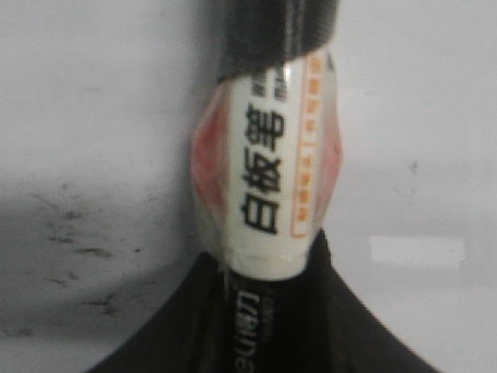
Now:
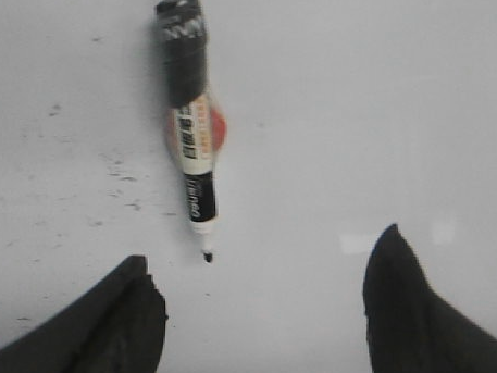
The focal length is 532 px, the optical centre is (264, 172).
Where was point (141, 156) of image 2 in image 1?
[128, 208]
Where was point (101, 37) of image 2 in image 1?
out of view
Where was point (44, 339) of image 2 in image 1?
on the gripper
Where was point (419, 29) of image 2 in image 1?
out of view
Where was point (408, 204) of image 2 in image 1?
out of view
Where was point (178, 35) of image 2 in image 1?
out of view
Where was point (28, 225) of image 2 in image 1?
out of view
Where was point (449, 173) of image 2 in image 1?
out of view
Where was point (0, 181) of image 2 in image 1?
out of view
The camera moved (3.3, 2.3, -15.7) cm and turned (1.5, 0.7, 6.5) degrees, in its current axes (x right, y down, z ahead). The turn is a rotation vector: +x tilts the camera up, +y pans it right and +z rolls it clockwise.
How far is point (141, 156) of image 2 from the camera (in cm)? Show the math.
Match in image 1: (128, 208)
Lens distortion: small
Without the rotation = (128, 208) rotated by (-1.5, -0.7, -6.5) degrees = (126, 238)
Shift in y = 238 - 156 = 82 px
Pixels from centre = 238 - 172 = 66 px
Depth = (focal length * move down - pixels from centre * move ahead) / shift = (532 * 2.3 - 66 * (-15.7)) / 82 = (1223.6 - (-1036.2)) / 82 = 2259.8 / 82 = 27.6 cm
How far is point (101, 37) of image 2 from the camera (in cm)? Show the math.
Match in image 1: out of view, so can't triangulate
Estimated depth ~ 24.6 cm
